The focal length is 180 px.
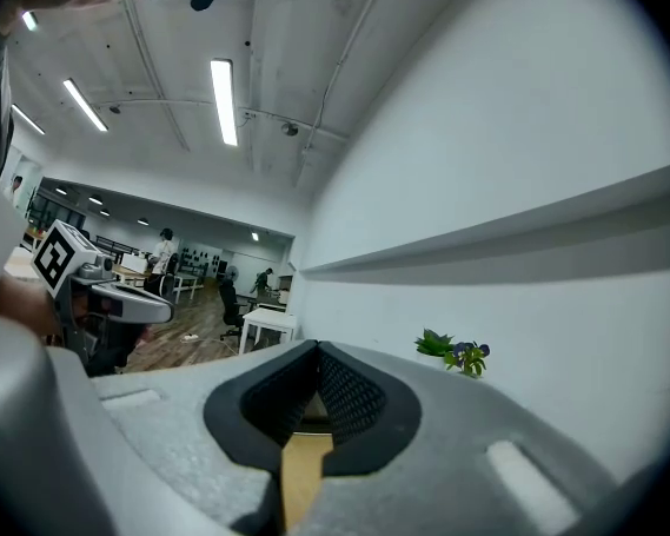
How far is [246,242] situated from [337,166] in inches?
129.73

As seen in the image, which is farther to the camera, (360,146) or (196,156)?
(196,156)

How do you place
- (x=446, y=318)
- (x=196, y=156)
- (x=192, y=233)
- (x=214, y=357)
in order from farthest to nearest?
(x=192, y=233) → (x=196, y=156) → (x=214, y=357) → (x=446, y=318)

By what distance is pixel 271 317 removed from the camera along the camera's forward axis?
2.137m

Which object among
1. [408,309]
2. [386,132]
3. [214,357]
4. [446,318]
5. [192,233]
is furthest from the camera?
[192,233]

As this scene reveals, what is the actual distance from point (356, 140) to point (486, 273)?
1.740 m

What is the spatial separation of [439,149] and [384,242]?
0.505m

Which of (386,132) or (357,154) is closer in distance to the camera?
(386,132)

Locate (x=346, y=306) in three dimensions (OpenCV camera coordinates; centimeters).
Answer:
(9.8, 32.2, 146.6)

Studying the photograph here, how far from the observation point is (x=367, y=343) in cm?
109.4

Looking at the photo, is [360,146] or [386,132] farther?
[360,146]

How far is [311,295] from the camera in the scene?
2512mm

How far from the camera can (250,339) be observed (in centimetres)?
278.5

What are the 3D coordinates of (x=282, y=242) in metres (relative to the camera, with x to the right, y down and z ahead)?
(-1.398, -0.679, 4.534)

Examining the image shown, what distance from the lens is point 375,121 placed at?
48.85 inches

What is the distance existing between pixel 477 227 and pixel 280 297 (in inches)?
136.67

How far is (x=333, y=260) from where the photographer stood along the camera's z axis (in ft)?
5.095

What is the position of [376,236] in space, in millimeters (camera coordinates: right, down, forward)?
(234, -178, 987)

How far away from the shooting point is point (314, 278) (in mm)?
2506

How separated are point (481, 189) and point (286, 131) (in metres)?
1.996

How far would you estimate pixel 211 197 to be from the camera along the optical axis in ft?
8.409

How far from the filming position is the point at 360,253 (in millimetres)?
1123

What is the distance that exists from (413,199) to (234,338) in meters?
3.334
